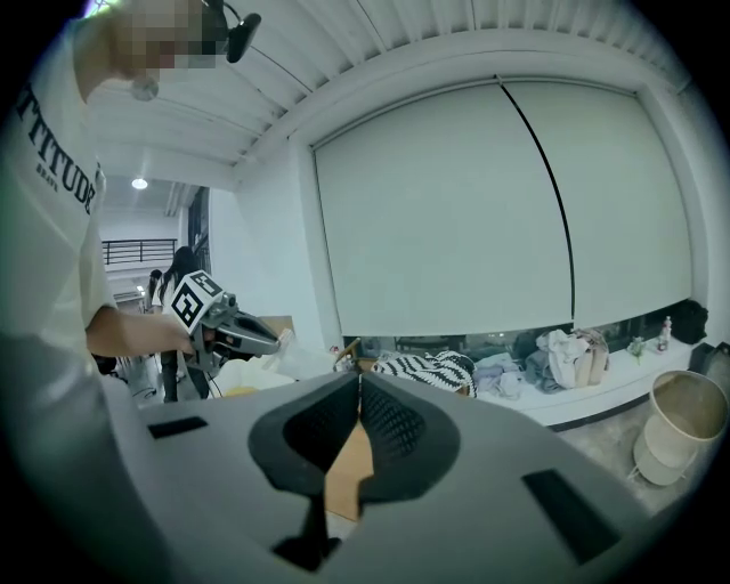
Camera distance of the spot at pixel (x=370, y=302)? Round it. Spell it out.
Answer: One hundred thirty-four centimetres
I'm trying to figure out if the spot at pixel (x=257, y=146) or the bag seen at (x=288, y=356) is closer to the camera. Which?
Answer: The bag seen at (x=288, y=356)
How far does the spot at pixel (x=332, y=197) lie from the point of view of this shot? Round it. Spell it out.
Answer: One hundred thirty-eight centimetres
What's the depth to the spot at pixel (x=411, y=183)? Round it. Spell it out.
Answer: One hundred seven centimetres
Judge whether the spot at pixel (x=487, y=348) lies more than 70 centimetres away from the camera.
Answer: Yes
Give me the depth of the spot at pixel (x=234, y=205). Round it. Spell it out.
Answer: One hundred eighty-eight centimetres
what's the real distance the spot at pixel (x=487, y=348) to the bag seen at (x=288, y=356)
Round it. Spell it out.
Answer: One hundred fifty-five centimetres
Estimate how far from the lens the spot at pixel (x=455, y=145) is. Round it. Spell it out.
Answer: Eighty-nine centimetres
